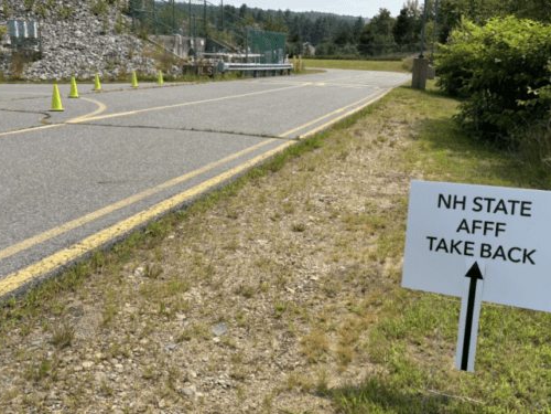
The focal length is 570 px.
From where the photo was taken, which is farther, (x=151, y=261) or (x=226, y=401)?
(x=151, y=261)

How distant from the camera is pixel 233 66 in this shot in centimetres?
2734

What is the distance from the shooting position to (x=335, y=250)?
4240mm

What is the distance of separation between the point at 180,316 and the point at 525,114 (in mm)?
6760

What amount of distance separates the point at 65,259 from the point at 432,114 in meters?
10.5

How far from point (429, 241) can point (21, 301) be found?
86.1 inches

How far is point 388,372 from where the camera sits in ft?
8.94

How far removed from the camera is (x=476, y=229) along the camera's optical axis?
2536 millimetres

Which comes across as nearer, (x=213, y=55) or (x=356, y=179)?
(x=356, y=179)

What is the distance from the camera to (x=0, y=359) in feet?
8.55

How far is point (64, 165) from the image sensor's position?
20.8 ft

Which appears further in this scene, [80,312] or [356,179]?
[356,179]

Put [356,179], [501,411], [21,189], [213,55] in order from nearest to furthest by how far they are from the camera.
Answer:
[501,411], [21,189], [356,179], [213,55]

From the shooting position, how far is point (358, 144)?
8.40 meters

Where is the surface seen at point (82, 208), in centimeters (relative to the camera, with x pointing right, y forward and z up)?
(-161, 479, -1)

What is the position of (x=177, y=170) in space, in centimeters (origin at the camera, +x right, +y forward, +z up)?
(-106, 623, 40)

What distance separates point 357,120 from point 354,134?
5.67ft

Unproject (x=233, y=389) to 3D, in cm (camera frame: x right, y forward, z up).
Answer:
(-19, 258, -82)

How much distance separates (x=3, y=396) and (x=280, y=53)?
118 ft

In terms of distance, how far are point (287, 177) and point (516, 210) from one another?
12.8 feet

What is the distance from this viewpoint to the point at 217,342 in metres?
2.93

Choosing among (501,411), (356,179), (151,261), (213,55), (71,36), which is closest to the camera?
(501,411)

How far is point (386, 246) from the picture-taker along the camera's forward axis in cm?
425
